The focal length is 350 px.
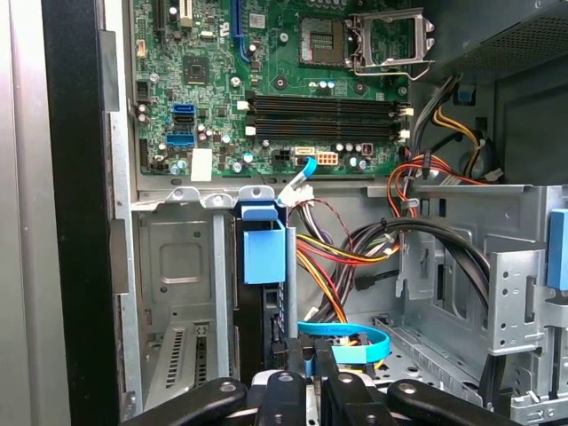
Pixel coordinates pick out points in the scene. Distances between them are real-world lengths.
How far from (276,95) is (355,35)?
0.298ft

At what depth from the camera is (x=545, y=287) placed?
204 millimetres

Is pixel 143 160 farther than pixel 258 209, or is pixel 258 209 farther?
pixel 143 160

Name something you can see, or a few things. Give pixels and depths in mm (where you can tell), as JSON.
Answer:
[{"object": "light-blue flat cable", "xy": [376, 350]}, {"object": "disk", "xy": [263, 265], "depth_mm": 171}, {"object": "green motherboard", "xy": [266, 79], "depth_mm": 301}]

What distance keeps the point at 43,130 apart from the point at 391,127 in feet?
0.982

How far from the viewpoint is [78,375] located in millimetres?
141

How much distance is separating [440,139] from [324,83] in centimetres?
13.7

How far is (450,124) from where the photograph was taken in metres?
0.298

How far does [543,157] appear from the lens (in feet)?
1.030

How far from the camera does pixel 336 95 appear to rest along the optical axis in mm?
315

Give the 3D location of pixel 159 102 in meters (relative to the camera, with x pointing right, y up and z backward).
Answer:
(-0.101, 0.094, -0.284)

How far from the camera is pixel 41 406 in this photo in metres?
0.301

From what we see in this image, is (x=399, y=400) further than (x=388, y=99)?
No

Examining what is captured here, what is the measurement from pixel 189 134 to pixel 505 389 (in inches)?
10.87

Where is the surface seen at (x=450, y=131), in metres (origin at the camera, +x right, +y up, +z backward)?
(0.169, 0.087, -0.354)

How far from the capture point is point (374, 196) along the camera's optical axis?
13.23 inches

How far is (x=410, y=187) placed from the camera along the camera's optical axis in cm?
32.0

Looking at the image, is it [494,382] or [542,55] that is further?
[542,55]
